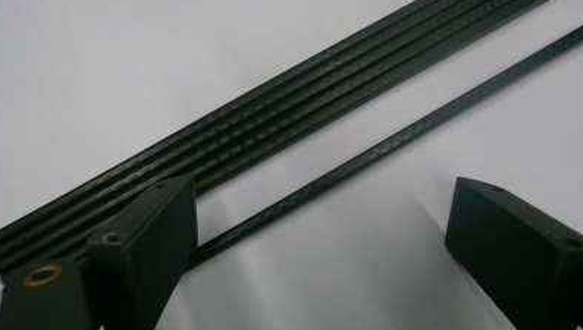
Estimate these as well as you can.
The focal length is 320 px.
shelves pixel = Not visible.
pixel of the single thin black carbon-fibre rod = (389, 147)
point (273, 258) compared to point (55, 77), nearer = point (273, 258)
